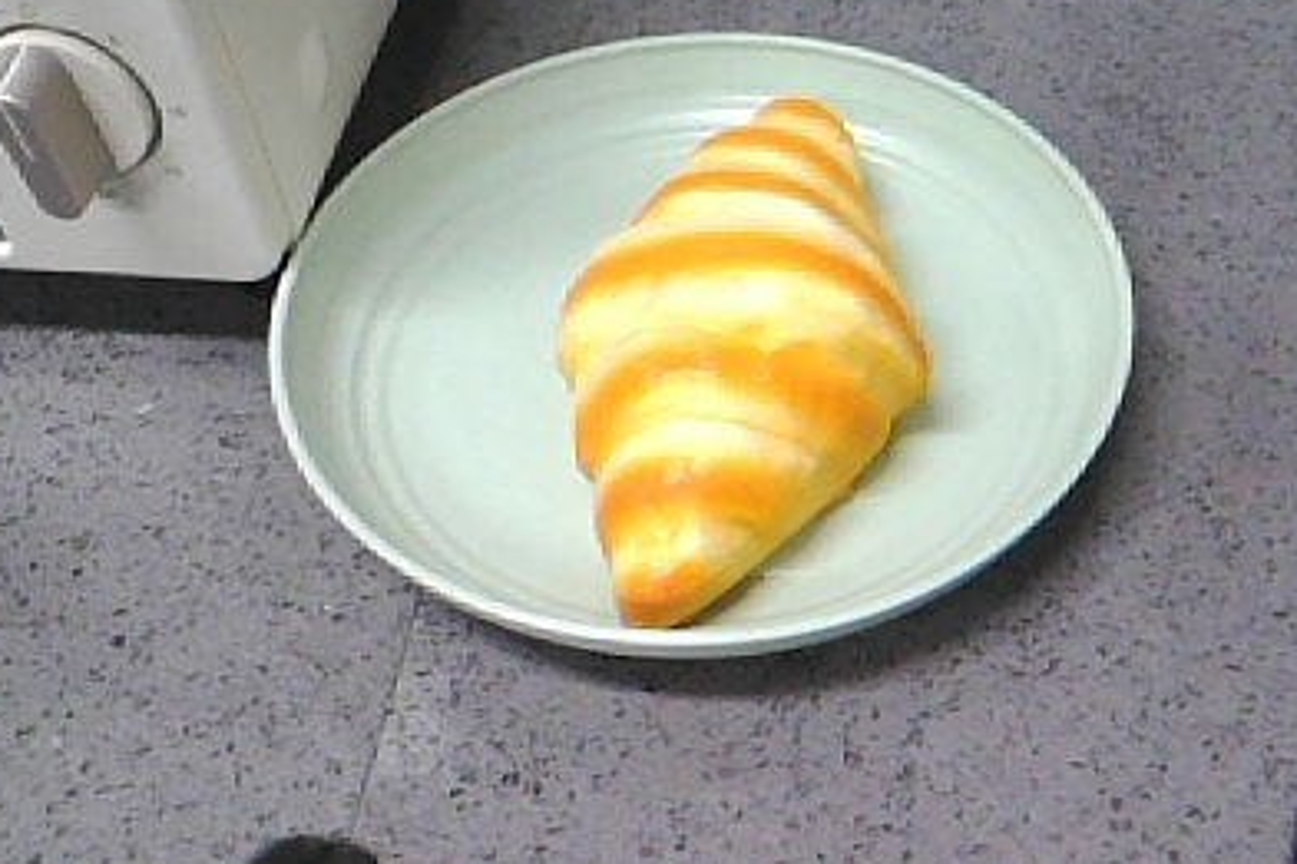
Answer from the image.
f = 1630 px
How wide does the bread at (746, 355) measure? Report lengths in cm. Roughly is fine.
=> approx. 7 centimetres
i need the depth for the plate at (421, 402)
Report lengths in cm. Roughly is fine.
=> approx. 39 centimetres
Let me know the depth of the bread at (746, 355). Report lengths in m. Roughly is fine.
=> approx. 0.34 metres
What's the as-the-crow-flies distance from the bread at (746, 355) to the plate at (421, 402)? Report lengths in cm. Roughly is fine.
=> approx. 9 centimetres
